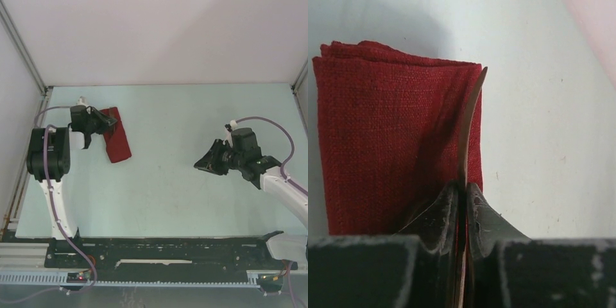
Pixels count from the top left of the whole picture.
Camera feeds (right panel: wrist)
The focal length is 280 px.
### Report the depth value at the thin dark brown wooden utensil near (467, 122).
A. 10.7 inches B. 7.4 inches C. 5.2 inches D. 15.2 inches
C

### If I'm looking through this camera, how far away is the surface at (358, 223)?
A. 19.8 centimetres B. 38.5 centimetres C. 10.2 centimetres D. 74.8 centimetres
C

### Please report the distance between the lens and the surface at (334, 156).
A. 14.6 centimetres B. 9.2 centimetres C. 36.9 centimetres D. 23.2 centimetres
B

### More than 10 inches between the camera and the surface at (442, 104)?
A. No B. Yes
A

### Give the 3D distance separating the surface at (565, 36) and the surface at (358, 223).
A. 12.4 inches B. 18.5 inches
A

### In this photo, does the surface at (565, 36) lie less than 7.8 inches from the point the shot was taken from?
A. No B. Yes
A

